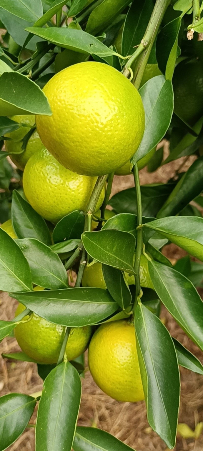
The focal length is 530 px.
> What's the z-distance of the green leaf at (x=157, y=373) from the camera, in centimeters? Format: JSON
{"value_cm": 33.4}
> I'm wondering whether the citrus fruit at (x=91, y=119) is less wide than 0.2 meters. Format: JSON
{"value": true}
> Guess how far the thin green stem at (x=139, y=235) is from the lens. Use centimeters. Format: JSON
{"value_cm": 35.9}
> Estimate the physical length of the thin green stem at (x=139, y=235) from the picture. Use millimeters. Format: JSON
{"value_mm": 101}
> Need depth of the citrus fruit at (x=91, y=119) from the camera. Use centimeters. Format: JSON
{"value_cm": 29.7}
